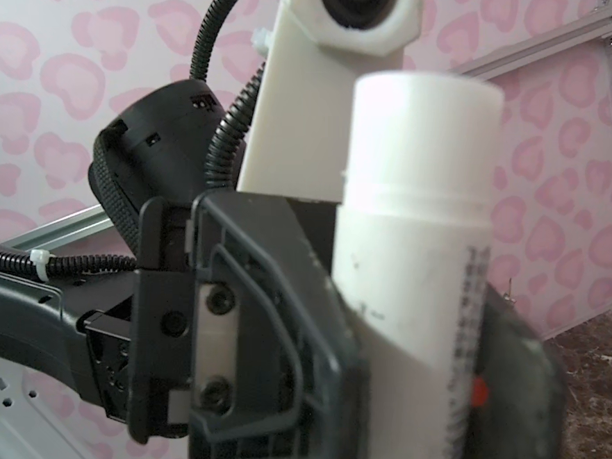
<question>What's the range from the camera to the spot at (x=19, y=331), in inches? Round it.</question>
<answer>11 inches.</answer>
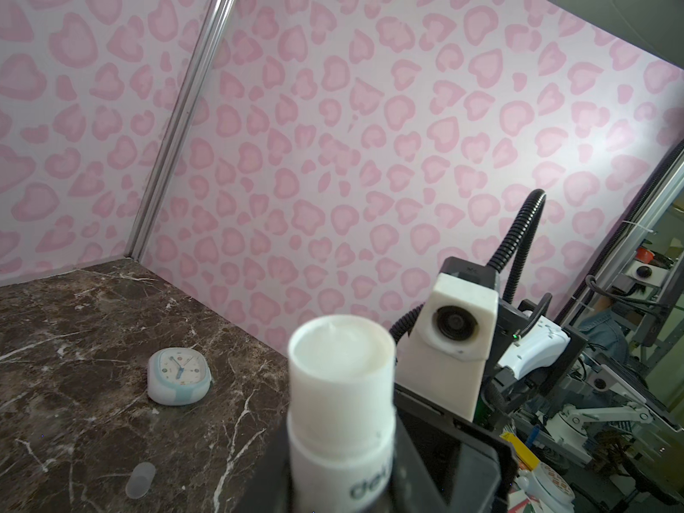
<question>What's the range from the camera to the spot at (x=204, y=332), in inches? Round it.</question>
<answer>25 inches.</answer>
